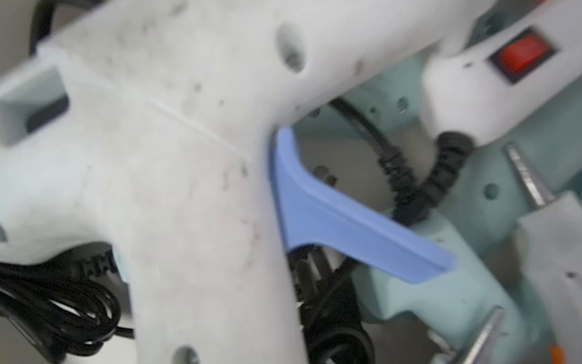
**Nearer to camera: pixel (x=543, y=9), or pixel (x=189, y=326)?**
pixel (x=189, y=326)

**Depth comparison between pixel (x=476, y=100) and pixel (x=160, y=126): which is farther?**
pixel (x=476, y=100)

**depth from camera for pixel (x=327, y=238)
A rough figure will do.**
9 cm

